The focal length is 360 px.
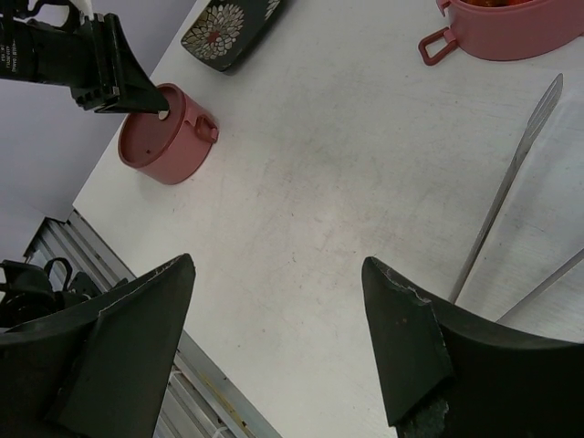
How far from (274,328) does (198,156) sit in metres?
0.297

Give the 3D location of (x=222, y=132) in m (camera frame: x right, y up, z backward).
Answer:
(-0.111, 0.144, -0.563)

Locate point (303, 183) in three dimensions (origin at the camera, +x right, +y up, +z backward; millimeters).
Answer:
(14, 50, -446)

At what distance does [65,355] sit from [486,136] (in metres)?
0.381

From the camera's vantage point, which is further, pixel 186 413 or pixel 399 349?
pixel 186 413

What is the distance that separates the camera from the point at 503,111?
0.346 m

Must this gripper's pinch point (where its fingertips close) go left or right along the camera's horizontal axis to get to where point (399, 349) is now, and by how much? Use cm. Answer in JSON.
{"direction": "right", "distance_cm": 3.6}

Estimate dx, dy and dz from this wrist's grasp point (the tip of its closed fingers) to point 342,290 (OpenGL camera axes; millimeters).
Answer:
(59, -52, -223)

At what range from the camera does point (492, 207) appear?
32.3 cm

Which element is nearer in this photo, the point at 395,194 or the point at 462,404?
the point at 462,404

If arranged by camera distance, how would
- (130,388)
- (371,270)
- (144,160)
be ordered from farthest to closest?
(144,160) → (371,270) → (130,388)

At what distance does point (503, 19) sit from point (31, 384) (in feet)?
1.343

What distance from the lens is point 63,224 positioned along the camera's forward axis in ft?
2.562

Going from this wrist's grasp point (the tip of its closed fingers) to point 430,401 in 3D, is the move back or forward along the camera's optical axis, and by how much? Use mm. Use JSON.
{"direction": "back", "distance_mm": 72}

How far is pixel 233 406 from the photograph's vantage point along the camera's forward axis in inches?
15.63

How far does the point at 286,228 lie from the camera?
17.18 inches

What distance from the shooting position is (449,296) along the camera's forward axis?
317mm

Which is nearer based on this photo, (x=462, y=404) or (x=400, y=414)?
(x=462, y=404)

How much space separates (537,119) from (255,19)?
18.64 inches

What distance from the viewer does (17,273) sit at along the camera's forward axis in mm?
476

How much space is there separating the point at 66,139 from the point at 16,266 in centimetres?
35.7

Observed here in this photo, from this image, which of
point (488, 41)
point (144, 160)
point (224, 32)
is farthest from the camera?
point (224, 32)

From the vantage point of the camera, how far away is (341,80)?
1.537 feet

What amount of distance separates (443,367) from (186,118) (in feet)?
1.699

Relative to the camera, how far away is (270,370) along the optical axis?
38.4cm

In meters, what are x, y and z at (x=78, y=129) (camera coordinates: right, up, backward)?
(-0.450, 0.200, -0.743)

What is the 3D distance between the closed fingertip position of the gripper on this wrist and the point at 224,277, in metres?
0.328
